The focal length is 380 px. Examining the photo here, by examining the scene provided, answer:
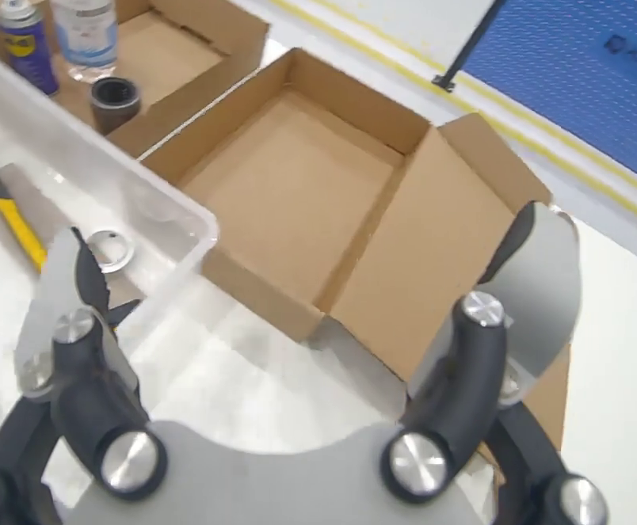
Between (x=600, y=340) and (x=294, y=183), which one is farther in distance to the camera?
(x=600, y=340)

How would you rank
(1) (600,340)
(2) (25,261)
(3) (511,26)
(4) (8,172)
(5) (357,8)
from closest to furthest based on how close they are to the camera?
(2) (25,261), (4) (8,172), (1) (600,340), (3) (511,26), (5) (357,8)

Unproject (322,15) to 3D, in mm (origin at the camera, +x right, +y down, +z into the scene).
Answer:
(38, -1574, 2239)

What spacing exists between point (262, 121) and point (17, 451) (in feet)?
1.515

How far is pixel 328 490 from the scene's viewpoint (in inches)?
2.39

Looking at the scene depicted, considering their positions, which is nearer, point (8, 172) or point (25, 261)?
point (25, 261)

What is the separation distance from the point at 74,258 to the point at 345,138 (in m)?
0.461

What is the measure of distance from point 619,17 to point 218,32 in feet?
7.051

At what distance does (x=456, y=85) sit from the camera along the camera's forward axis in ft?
7.504

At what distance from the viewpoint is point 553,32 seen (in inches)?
73.55

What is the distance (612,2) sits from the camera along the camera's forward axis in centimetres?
167.2

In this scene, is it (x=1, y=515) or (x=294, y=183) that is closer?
(x=1, y=515)

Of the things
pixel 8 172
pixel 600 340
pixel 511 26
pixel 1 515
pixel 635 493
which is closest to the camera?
pixel 1 515

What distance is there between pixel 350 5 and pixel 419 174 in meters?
2.340

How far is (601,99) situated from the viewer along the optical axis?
2.005 m

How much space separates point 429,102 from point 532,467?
2324 millimetres

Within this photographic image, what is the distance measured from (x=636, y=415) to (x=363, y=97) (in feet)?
1.573

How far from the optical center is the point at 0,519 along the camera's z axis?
2.43 inches

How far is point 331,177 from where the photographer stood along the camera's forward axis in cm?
46.9

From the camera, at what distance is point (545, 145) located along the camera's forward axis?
2.210 meters

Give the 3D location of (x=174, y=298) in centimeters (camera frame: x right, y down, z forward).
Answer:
(-13.0, 3.4, 34.0)

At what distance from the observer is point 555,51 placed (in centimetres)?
192.8

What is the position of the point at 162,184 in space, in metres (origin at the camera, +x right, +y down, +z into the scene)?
(-0.121, -0.060, 0.281)
